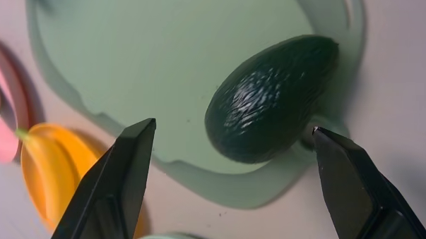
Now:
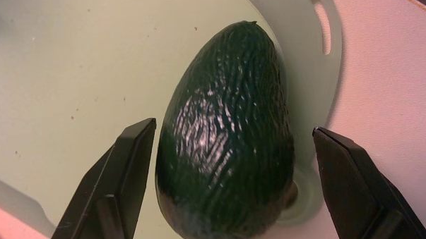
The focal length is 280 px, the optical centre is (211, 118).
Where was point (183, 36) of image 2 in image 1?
[239, 21]
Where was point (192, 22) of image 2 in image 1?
[245, 10]
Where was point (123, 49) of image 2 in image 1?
[197, 33]
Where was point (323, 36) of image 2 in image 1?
[347, 13]
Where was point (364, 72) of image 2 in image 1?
[382, 40]
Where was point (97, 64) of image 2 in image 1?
[180, 45]
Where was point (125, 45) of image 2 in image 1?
[199, 30]
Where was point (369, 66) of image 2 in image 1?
[386, 35]
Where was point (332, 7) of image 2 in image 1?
out of view
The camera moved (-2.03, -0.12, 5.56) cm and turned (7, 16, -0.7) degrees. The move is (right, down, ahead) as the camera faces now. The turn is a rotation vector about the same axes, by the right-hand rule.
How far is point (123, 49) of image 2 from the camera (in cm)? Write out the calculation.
In image 1: (197, 33)
Lens distortion: small
Corrected for the turn = (197, 33) rotated by (-7, -16, 0.7) degrees = (118, 65)
Parallax in y = 65 − 49 = 16 px
Pixels from centre = 65 − 118 = -53 px
Depth = (focal length × move down − pixels from centre × move ahead) ÷ parallax = (280 × (-0.12) − (-53) × 5.56) ÷ 16 = (-33.6 − (-294.68)) ÷ 16 = 261.08 ÷ 16 = 16.3 cm
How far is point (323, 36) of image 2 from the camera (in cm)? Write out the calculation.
In image 1: (347, 13)
Lens distortion: small
Corrected for the turn = (347, 13) rotated by (-7, -16, 0.7) degrees = (258, 59)
Parallax in x = 258 − 323 = -65 px
Pixels from centre = 258 − 211 = 47 px
Depth = (focal length × move right − pixels from centre × move ahead) ÷ parallax = (280 × (-2.03) − 47 × 5.56) ÷ (-65) = (-568.4 − 261.32) ÷ (-65) = -829.72 ÷ (-65) = 12.8 cm
